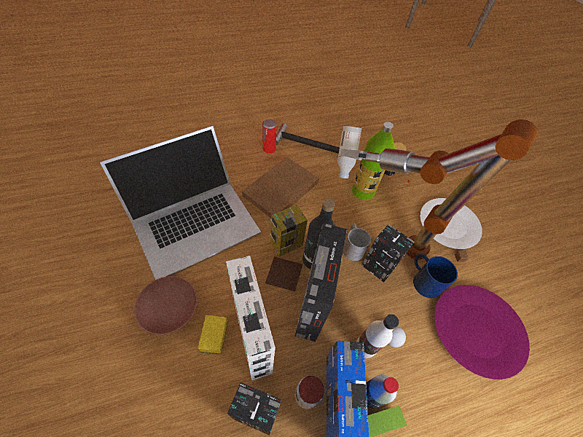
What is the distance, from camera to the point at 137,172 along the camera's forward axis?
3.404 ft

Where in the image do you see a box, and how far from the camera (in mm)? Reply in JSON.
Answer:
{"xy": [280, 187], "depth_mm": 1199}

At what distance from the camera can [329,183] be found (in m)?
1.265

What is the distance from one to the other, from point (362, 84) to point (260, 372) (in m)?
1.412

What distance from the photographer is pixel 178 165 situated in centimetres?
109.2

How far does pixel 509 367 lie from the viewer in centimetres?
90.9

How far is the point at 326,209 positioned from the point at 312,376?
15.68 inches

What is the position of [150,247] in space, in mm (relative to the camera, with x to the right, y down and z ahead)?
(-444, 93, 1044)

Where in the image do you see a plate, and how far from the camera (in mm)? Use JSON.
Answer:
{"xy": [482, 332], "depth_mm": 970}

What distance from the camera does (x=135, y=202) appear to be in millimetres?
1071

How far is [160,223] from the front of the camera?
1.097 meters

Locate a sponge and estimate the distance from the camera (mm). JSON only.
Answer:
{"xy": [213, 334], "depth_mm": 880}

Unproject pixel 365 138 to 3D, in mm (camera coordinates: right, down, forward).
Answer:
(317, -343, 1423)

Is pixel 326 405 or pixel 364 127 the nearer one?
pixel 326 405

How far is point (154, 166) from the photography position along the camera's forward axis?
105.5 centimetres

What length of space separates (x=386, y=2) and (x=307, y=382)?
2394 mm

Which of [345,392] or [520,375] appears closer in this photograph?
[345,392]

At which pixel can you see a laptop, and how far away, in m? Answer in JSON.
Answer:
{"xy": [180, 201], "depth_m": 1.143}

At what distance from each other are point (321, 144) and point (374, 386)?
91.0cm

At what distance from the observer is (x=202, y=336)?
2.871 ft

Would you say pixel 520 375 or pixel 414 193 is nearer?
pixel 520 375
